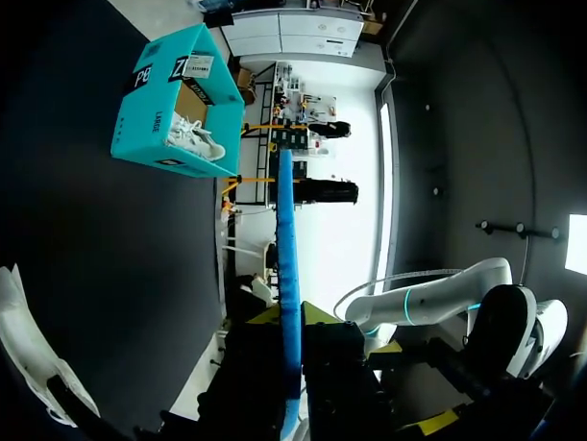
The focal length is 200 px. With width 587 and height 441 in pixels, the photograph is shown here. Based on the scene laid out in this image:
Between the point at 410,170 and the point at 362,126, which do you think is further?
the point at 362,126

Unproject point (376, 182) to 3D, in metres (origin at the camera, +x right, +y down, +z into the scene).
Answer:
(1.406, -0.662, 3.223)

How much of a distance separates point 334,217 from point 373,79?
2584 millimetres

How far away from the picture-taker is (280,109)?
2650 mm

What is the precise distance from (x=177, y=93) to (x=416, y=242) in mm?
3439

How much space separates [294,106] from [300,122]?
37.0 cm

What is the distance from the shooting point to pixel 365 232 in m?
3.26

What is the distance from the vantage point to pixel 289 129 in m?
2.55

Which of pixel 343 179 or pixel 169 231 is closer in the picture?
pixel 169 231

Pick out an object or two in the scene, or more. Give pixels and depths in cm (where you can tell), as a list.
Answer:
- insole (287,239)
- shoebox (146,144): 24.7 cm

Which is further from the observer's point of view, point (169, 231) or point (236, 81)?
point (236, 81)

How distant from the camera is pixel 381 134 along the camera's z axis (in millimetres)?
3073

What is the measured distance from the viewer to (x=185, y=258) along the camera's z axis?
59.6 cm

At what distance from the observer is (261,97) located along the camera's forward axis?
3104 mm

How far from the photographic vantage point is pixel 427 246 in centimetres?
282.2

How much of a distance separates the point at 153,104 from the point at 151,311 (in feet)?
1.52

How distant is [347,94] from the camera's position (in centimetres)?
309.4

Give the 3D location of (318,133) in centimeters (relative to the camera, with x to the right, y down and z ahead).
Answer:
(31.1, -110.3, 238.1)
